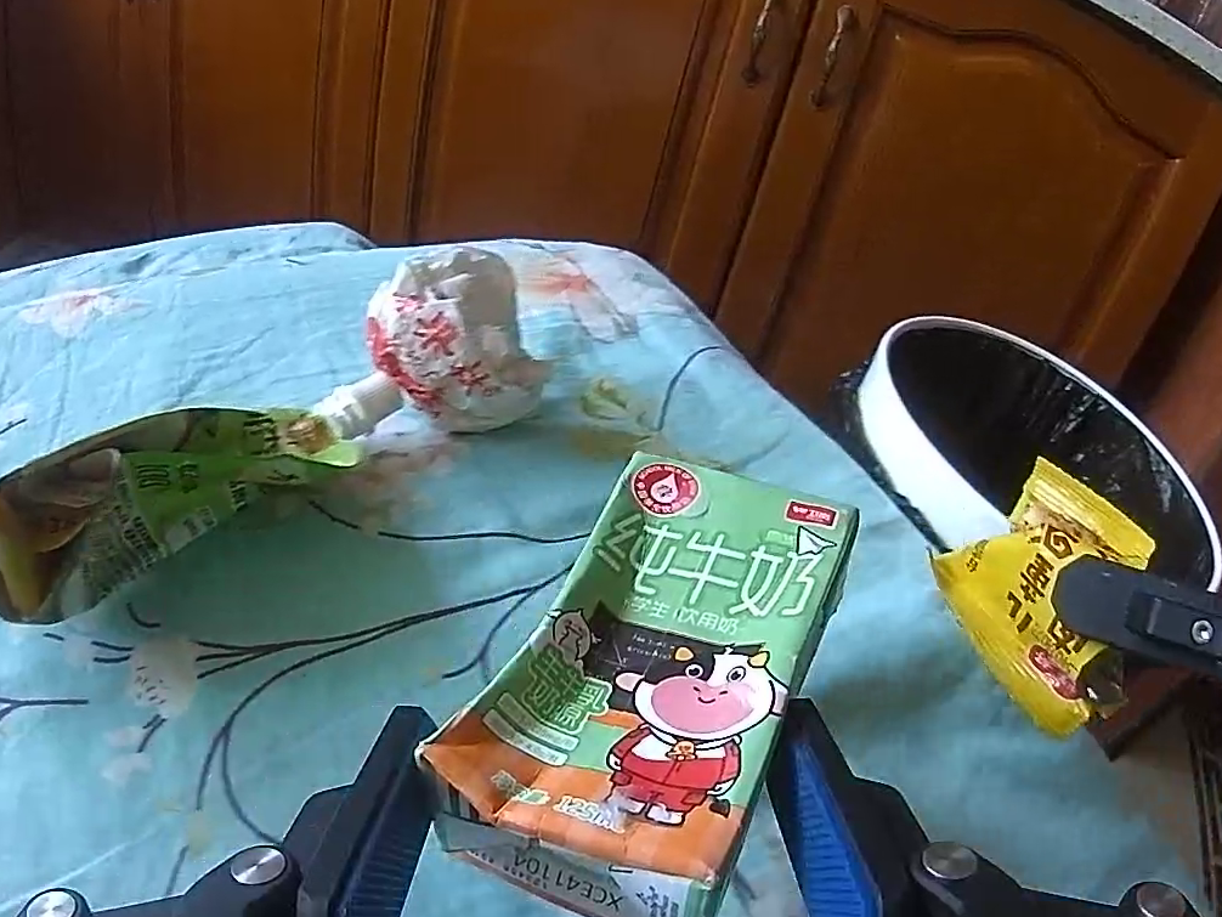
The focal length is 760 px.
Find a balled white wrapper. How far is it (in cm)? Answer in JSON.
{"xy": [448, 352], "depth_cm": 21.5}
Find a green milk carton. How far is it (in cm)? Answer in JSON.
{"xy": [655, 668], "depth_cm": 11.8}
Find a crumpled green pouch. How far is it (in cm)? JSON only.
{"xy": [145, 498], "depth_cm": 17.8}
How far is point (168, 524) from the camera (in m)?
0.189
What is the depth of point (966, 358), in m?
0.378
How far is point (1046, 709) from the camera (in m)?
0.158
